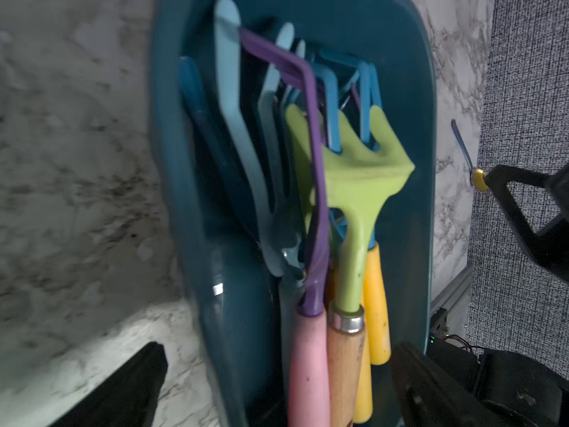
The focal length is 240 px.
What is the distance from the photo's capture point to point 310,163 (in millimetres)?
99

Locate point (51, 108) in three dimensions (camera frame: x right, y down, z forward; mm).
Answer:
(-84, -35, 82)

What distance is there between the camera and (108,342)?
0.330 feet

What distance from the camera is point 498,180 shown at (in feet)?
0.645

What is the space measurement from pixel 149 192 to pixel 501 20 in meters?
0.707

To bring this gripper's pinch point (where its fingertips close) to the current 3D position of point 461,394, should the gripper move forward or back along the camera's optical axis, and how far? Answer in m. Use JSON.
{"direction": "back", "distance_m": 0.032}

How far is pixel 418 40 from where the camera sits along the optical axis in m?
0.123

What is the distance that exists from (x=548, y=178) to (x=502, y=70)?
464 mm

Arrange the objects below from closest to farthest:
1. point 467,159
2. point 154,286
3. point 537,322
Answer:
point 154,286 → point 467,159 → point 537,322

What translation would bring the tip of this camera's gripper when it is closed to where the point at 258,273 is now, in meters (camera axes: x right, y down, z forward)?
(-0.012, -0.016, 0.056)

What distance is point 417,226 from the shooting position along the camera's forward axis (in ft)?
0.564

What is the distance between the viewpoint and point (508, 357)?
299 millimetres

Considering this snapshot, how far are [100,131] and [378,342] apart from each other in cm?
18.0

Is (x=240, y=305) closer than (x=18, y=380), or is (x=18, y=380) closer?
(x=18, y=380)

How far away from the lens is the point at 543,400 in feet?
0.847

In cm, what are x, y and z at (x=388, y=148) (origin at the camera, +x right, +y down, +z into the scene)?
(5.1, -3.0, 12.1)

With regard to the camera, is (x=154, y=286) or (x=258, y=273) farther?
(x=258, y=273)

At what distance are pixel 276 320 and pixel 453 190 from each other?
16.00 inches

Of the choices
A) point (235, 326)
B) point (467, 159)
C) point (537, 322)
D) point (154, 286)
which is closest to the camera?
point (154, 286)

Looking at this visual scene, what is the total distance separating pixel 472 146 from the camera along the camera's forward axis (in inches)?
18.42

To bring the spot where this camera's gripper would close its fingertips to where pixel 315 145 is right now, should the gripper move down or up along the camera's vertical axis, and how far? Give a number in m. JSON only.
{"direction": "up", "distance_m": 0.076}

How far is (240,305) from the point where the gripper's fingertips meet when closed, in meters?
0.054

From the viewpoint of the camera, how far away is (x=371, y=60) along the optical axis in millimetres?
133

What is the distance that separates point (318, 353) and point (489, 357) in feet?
1.072

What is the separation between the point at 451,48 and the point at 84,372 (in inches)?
19.03

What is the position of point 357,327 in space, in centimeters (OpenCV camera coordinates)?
(3.7, 5.4, 12.2)
